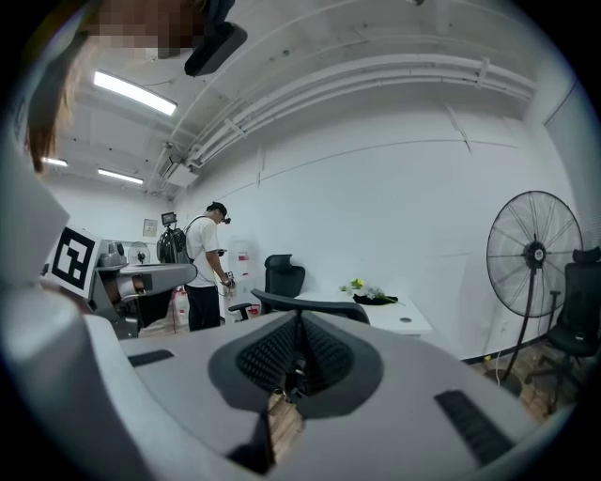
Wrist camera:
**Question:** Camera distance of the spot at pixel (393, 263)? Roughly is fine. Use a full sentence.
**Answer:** The spot at pixel (393, 263) appears at a camera distance of 105 centimeters.

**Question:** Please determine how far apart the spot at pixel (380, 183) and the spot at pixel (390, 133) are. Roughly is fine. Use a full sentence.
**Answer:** The vector from the spot at pixel (380, 183) to the spot at pixel (390, 133) has a length of 62 centimeters.

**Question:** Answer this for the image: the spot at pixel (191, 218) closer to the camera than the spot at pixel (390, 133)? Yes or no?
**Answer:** no

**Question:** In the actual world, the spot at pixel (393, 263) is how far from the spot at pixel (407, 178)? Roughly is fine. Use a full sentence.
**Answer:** Between the spot at pixel (393, 263) and the spot at pixel (407, 178), the distance is 77 centimeters.

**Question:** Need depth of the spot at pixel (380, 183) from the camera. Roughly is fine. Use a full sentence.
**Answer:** By my estimate, the spot at pixel (380, 183) is 115 centimeters from the camera.

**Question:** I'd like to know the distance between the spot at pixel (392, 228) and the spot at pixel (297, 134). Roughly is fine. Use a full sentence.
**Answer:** The spot at pixel (392, 228) and the spot at pixel (297, 134) sit about 169 centimeters from each other.

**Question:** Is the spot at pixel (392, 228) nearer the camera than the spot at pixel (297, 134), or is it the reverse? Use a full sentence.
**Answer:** Of the spot at pixel (392, 228) and the spot at pixel (297, 134), the lower depth value goes to the spot at pixel (392, 228).

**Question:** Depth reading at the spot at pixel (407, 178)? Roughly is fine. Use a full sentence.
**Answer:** By my estimate, the spot at pixel (407, 178) is 104 centimeters from the camera.

